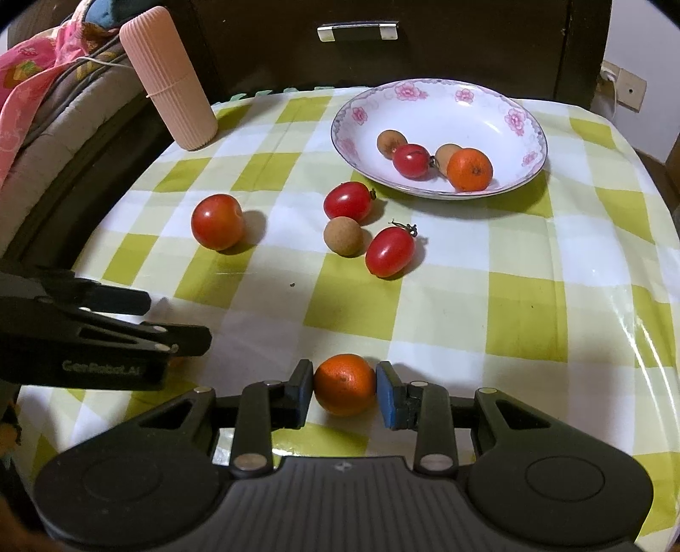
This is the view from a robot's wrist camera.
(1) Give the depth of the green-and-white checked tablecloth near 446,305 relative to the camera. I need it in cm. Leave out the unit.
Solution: 18.8
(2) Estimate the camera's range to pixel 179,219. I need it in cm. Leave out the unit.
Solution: 26.8
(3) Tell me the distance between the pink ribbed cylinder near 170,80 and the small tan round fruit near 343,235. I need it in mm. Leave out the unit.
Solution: 263
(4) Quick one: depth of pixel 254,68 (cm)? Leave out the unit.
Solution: 34.4
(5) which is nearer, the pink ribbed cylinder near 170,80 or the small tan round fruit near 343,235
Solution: small tan round fruit
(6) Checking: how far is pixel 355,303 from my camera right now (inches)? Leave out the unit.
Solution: 7.9
